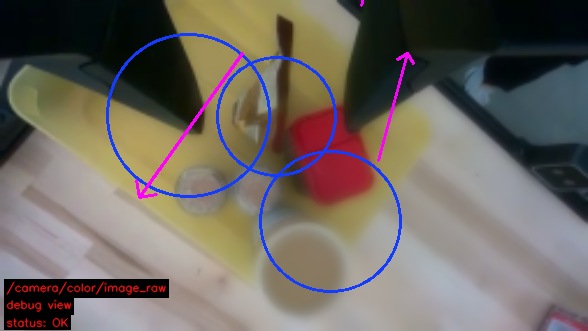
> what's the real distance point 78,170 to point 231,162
Close to 5.1 inches.
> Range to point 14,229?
9.7 inches, roughly.
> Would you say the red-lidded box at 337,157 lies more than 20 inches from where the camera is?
No
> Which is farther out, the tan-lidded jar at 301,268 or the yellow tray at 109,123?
I'd go with the yellow tray.
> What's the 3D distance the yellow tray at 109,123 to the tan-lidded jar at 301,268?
approx 8.3 inches
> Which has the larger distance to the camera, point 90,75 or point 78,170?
Point 78,170.
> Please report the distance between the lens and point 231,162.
Somewhere near 11.0 inches.
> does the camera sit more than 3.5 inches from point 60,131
Yes
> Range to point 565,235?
It's roughly 13.6 inches from the lens.
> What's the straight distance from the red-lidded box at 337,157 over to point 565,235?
About 12.9 inches.
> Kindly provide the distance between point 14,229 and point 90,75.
10.6 inches or so.
